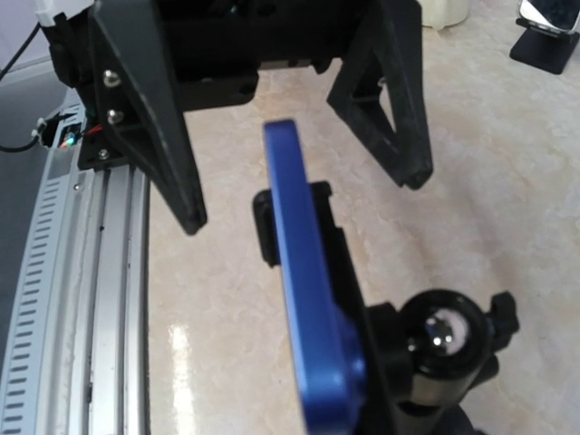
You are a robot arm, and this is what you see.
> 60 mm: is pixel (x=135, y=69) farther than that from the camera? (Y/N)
Y.
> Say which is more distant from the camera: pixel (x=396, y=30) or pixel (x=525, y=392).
Pixel (x=525, y=392).
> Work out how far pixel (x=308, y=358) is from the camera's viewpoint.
65 mm.
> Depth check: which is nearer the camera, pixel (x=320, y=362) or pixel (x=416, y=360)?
Pixel (x=320, y=362).
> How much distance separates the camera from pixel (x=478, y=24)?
591 mm.
